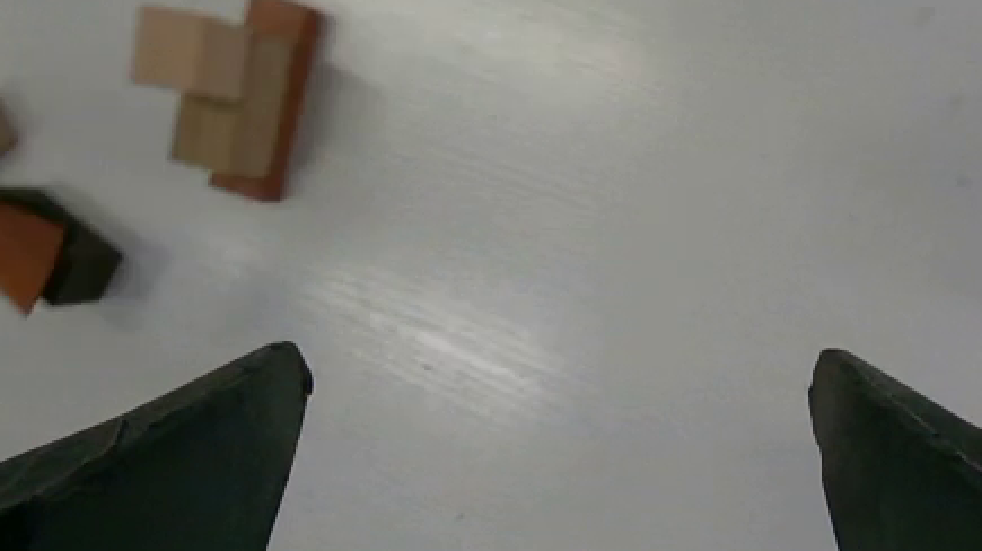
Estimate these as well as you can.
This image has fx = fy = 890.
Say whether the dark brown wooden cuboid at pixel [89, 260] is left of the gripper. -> yep
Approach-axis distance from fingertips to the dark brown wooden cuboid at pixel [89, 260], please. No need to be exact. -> ~7 inches
